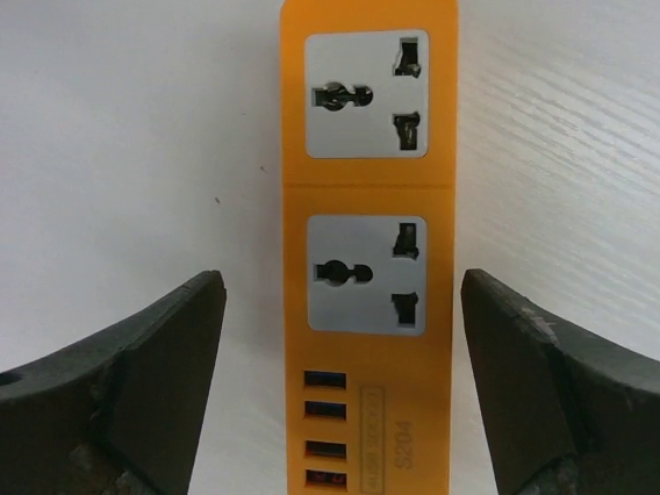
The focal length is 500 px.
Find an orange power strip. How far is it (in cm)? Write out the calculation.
Position in the image: (367, 29)
Endpoints: (284, 235), (453, 235)
Apparent span = 453 - 284 = 169 px
Actual span ≈ 4.7 cm
Depth = focal length × actual span / apparent span = 500 × 4.7 / 169 = 13.9 cm
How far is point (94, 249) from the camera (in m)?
0.19
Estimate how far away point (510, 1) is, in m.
0.15
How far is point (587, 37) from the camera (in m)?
0.15
